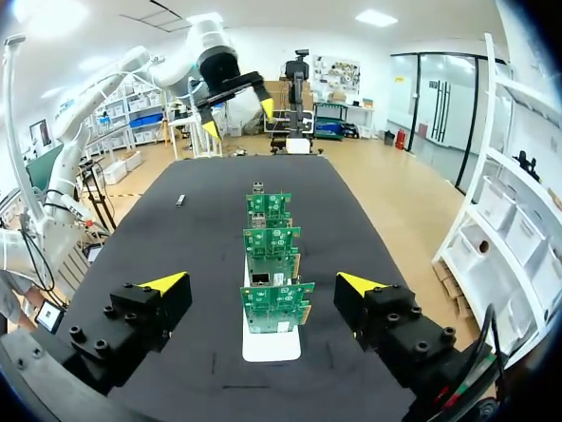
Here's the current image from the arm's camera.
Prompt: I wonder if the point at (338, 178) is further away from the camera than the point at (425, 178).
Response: No.

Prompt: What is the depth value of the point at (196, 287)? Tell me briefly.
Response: The point at (196, 287) sits about 0.31 meters away.

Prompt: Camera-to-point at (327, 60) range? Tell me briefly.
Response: The camera is 3.31 meters from the point at (327, 60).

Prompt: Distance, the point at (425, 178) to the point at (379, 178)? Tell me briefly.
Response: 0.96 meters or so.

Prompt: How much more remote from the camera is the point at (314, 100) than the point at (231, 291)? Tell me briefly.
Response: 3.49 meters farther.

